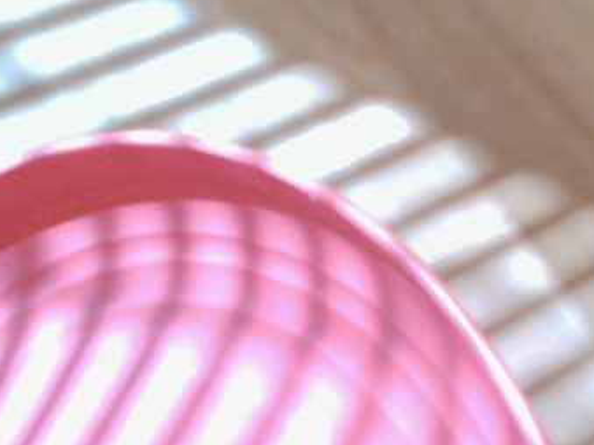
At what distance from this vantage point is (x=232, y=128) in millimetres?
353

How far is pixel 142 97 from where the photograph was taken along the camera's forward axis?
350mm

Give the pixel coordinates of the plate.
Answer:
(179,423)

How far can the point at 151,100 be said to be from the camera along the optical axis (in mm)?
351

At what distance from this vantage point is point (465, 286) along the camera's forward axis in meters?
0.35

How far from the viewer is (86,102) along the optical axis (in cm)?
34.6
